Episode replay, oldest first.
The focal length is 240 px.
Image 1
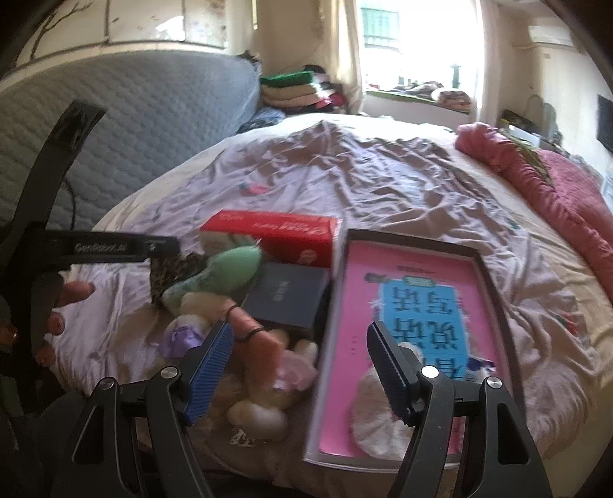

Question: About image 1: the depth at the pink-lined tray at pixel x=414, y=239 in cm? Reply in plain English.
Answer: 33.3 cm, roughly.

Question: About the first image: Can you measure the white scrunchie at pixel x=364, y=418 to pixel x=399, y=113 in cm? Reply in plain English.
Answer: Looks like 310.6 cm.

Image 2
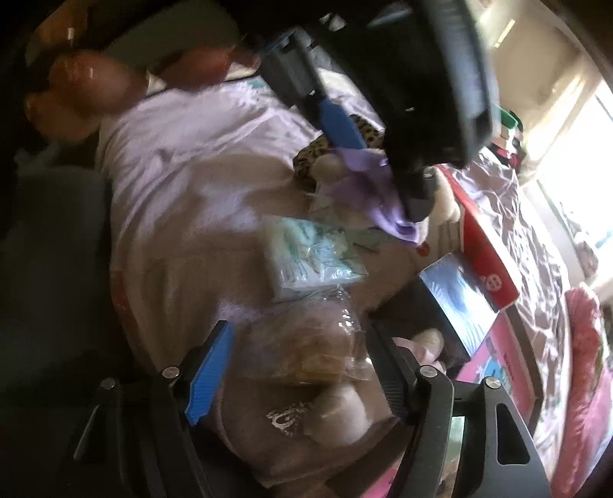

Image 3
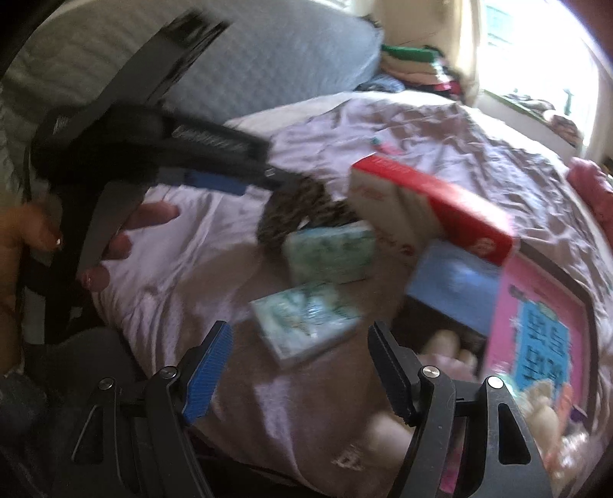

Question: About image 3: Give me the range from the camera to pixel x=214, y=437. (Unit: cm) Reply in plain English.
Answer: Maybe 14.7 cm.

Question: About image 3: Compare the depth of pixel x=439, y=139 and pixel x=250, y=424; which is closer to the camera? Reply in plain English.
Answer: That would be pixel x=250, y=424.

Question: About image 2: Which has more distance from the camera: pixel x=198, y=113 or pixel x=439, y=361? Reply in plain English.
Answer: The more distant is pixel x=198, y=113.

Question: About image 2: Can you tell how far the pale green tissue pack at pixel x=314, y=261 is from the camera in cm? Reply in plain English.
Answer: Somewhere near 14.9 cm.

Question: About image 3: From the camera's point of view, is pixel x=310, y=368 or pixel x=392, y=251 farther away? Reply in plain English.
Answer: That's pixel x=392, y=251.

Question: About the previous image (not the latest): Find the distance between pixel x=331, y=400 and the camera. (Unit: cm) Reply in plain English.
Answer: The depth is 10.0 cm.

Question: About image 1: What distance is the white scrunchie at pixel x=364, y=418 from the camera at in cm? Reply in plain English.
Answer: About 16.9 cm from the camera.

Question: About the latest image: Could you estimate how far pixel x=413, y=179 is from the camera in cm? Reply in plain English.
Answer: It's roughly 20.2 cm from the lens.

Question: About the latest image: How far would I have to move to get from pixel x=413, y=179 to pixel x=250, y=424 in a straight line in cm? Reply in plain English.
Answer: Close to 25.3 cm.

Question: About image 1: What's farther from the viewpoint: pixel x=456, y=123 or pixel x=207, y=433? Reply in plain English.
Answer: Pixel x=456, y=123 is further away.

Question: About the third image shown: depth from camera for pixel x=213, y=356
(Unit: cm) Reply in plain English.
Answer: Looks like 9.2 cm.

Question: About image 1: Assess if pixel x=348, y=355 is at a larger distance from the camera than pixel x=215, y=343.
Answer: Yep

